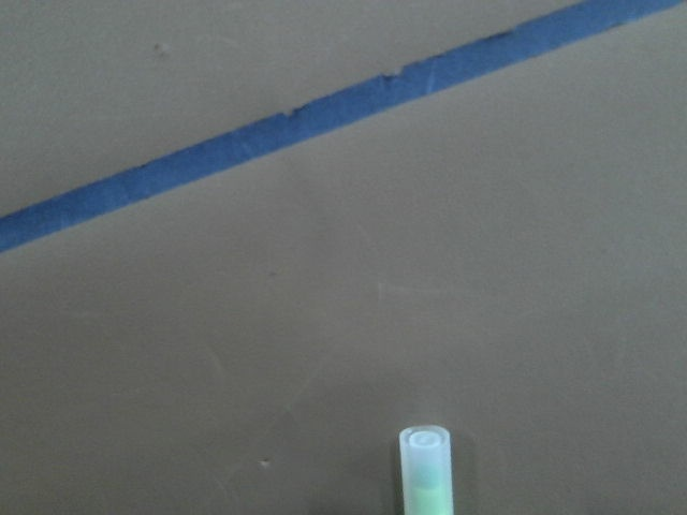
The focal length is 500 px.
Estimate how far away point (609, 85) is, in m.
0.146
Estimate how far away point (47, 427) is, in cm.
16.1
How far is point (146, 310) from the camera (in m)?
0.155
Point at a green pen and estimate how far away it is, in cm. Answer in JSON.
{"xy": [426, 472], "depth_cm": 15.3}
